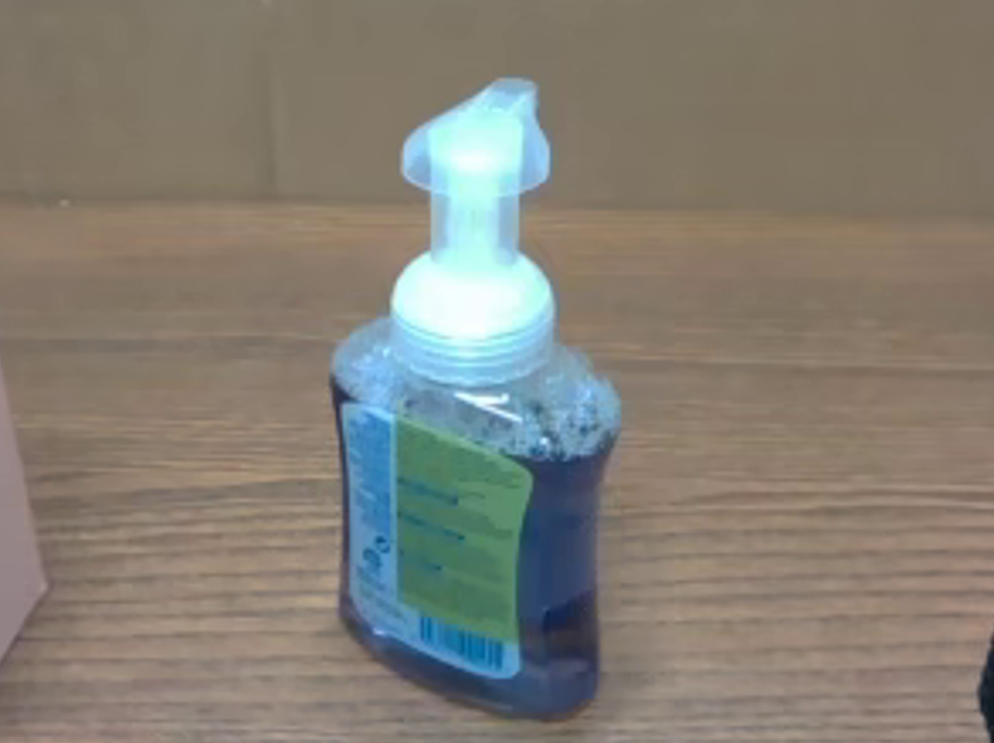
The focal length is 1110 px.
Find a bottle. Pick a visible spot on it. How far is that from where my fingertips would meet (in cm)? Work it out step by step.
Where the fingertips would meet: at (445, 651), depth ≈ 9.5 cm
Bottle: at (476, 408), depth ≈ 27.6 cm
Ahead = object depth − fingertip depth = 27.6 − 9.5 = 18.1 cm
Right of the fingertips ≈ 0.7 cm
Down from the fingertips ≈ 0.6 cm
Distance = √(ahead² + right² + down²) = √(18.1² + 0.7² + 0.6²) = 18.1 cm
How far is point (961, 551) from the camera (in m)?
0.376
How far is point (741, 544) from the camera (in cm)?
37.9
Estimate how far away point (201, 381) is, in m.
0.467
